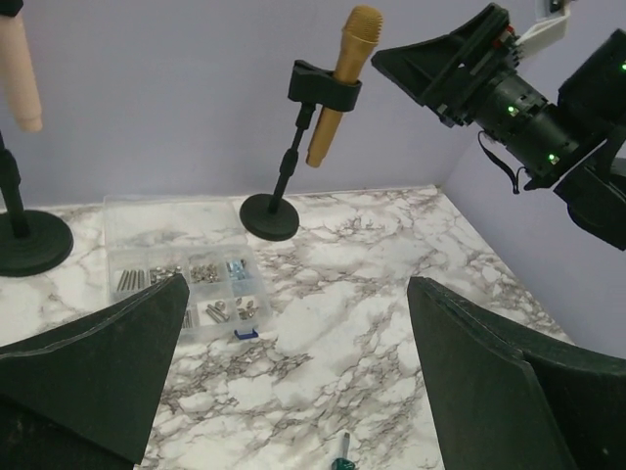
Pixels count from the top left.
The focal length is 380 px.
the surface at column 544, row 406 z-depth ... 6 cm
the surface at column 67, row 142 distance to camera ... 51 cm
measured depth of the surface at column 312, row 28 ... 54 cm
